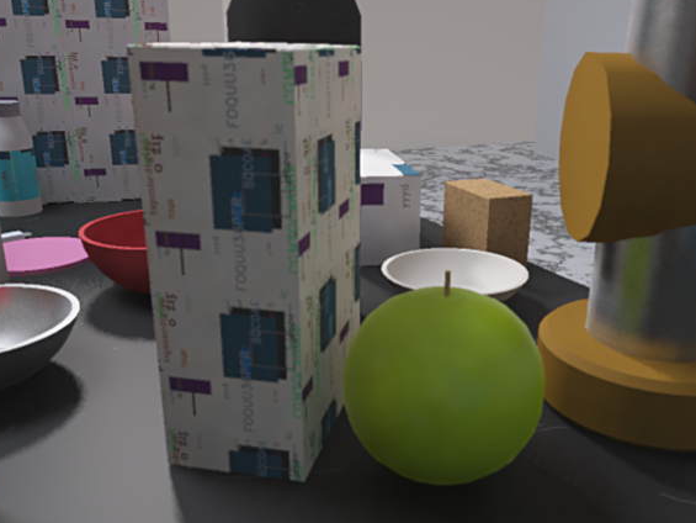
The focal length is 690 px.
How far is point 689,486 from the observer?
278 millimetres

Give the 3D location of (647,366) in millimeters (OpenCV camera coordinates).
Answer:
(137, 48, 306)

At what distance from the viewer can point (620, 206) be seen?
0.929 ft

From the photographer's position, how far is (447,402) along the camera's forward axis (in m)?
0.24

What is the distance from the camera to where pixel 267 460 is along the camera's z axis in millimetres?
287

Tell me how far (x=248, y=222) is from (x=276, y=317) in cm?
3.8

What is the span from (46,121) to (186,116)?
547 millimetres

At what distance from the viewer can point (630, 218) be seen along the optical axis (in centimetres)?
28.9

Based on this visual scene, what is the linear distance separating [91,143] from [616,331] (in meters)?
0.60

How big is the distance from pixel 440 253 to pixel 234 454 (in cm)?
27.5

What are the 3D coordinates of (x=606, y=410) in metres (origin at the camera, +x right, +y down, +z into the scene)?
(0.118, 0.068, 0.306)

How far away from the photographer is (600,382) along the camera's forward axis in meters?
0.31

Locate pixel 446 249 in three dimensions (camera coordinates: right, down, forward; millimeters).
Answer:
(75, -9, 524)

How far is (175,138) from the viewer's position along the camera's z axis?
0.25 m

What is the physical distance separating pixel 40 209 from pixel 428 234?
0.39 meters

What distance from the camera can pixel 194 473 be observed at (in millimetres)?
295

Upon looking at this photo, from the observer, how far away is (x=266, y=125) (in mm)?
244
